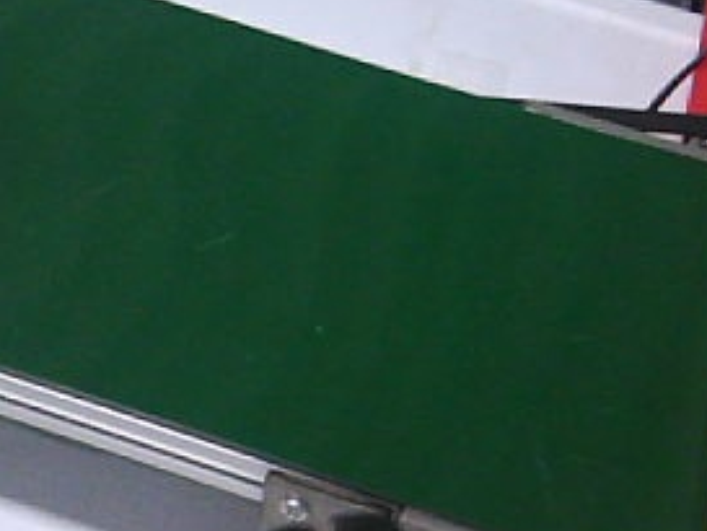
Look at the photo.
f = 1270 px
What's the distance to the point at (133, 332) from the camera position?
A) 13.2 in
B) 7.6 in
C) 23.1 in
A
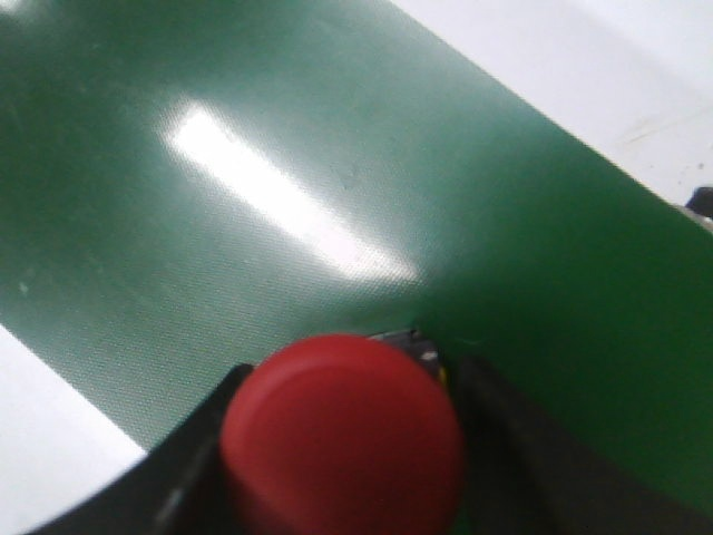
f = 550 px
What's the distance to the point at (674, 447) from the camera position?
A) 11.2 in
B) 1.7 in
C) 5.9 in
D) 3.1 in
C
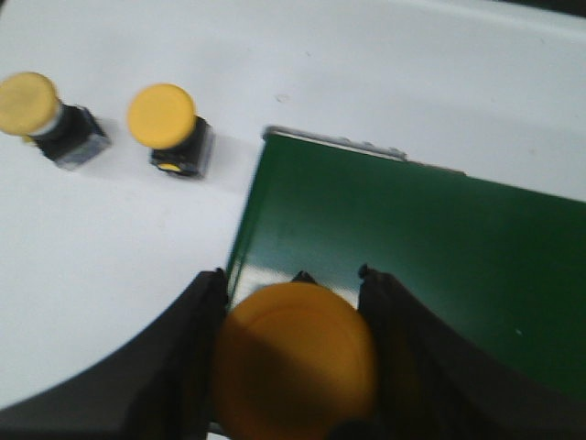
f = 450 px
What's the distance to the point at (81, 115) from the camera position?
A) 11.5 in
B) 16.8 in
A
